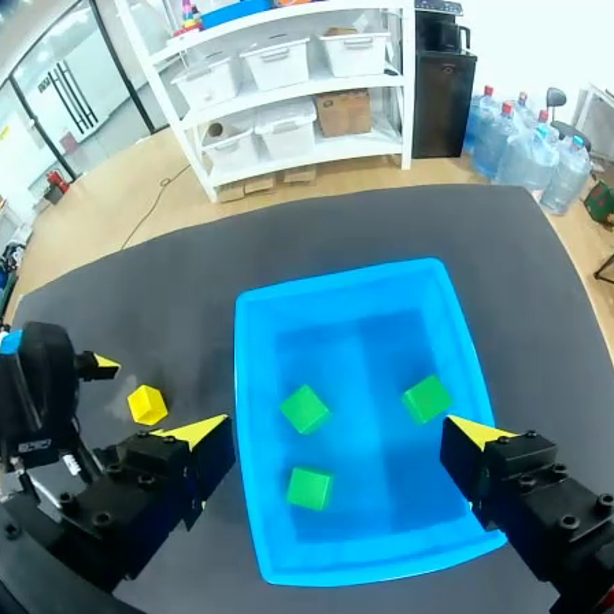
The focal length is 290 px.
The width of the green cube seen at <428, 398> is 3.2 cm.
